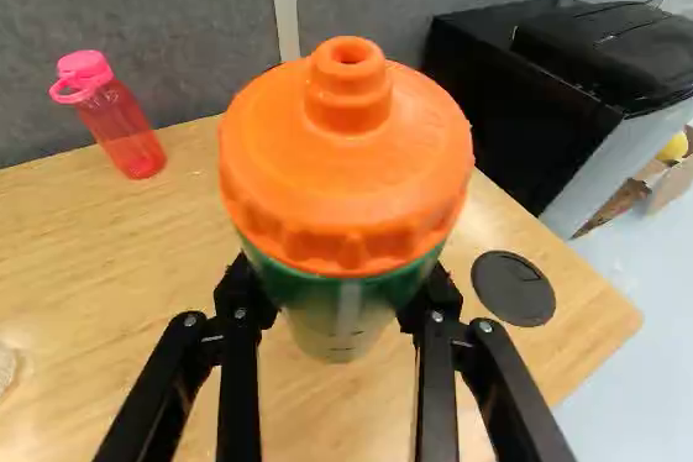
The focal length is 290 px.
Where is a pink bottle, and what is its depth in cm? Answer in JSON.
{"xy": [85, 85], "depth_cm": 33.8}
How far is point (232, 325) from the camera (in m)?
0.119
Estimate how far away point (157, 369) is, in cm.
10.0
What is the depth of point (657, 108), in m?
0.454
